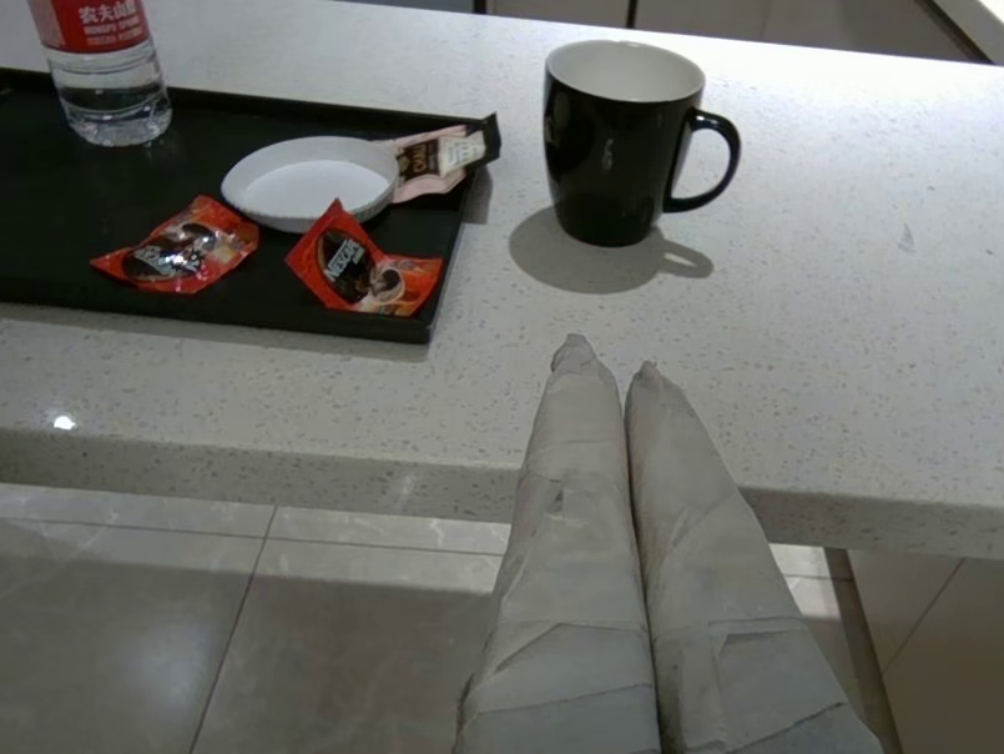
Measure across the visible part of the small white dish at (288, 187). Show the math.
True span ≈ 9.7 cm
Edge pixels: (227, 200), (397, 166)
Span in the image = √((397 - 227)² + (200 - 166)²) = 173 px
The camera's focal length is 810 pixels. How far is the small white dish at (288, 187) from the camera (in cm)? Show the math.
Distance = focal length × true span / span in the image = 810 × 9.7 / 173 = 45.4 cm
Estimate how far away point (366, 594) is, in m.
1.254
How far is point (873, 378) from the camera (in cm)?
40.6
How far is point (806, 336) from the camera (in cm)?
42.2
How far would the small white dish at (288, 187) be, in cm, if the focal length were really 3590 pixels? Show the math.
Distance = focal length × true span / span in the image = 3590 × 9.7 / 173 = 201.3 cm
